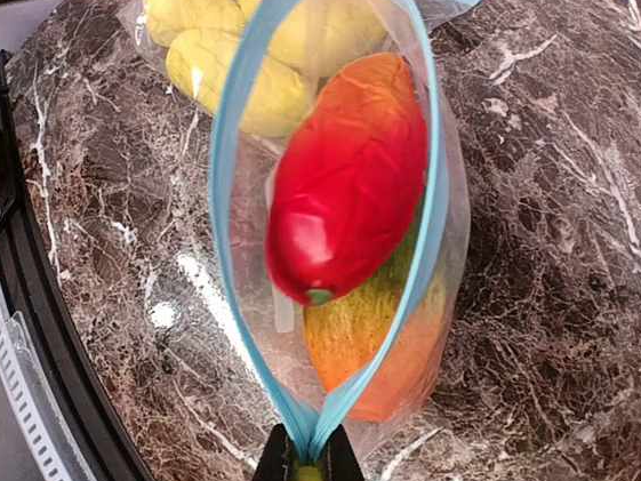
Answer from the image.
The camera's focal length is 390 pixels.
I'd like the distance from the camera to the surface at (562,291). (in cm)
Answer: Estimated at 18.8 cm.
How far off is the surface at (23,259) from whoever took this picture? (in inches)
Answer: Roughly 11.3 in from the viewpoint.
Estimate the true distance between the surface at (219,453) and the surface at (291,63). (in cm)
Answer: I get 23.8 cm.
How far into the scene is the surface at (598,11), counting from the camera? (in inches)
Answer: About 8.3 in.
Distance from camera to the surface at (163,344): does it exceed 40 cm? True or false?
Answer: false
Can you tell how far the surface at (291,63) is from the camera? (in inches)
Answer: Maybe 8.1 in.
